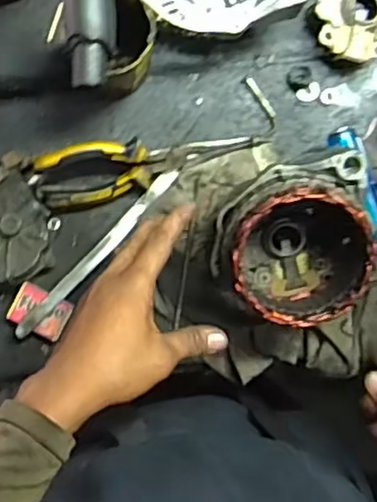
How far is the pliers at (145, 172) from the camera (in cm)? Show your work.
Edges: (37, 195), (261, 138)
Real size parallel to the image plane: about 21.4 cm
Size in pixels = sqrt((261 - 37)^2 + (195 - 138)^2) = 231 px
Focal length: about 630 px
Depth = focal length * real size / size in pixels = 630 * 21.4 / 231 = 58.4 cm
